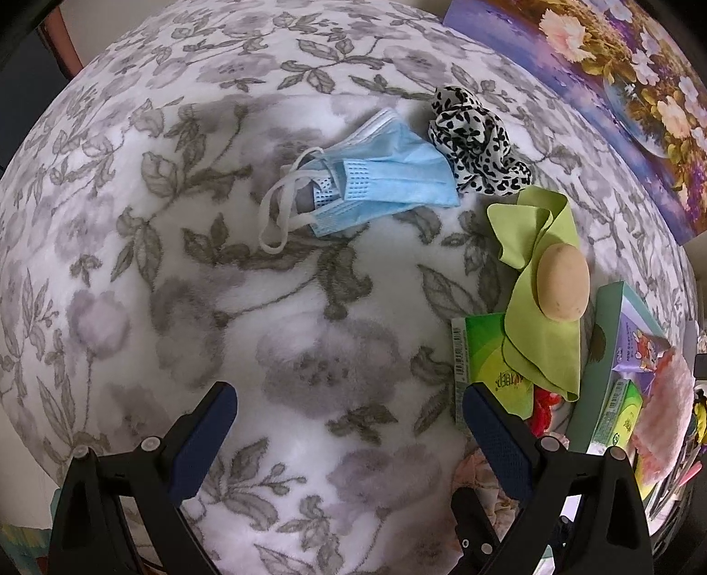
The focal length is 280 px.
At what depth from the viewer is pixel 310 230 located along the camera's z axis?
6.13 inches

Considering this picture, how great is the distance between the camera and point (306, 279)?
5.89 inches

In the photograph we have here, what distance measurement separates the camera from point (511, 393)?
126mm

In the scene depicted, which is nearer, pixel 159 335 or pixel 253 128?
pixel 159 335

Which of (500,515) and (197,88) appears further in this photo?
(197,88)

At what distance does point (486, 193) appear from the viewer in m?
0.166

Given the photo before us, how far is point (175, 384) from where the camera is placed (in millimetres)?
127

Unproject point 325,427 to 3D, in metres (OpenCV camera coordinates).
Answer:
(-0.015, 0.074, 0.135)

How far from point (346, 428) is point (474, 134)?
17.8cm

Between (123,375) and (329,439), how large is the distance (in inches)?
5.17

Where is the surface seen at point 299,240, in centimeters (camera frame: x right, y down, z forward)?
(-3.0, -2.6, 15.4)

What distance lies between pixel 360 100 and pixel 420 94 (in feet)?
0.224

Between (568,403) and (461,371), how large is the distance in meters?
0.119

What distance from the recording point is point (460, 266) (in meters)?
0.164

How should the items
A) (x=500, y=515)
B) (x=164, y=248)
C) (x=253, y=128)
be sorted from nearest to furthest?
(x=500, y=515) → (x=164, y=248) → (x=253, y=128)

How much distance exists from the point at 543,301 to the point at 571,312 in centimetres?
2.3

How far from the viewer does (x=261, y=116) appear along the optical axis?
0.162 m

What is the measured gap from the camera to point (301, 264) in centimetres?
15.1

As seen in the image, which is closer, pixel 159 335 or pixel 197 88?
pixel 159 335

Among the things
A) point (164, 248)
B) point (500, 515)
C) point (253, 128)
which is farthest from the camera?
point (253, 128)

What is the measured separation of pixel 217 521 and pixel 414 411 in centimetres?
14.1

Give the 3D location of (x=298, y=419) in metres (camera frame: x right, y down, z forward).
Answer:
(-0.029, 0.069, 0.134)

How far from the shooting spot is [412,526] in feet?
0.411
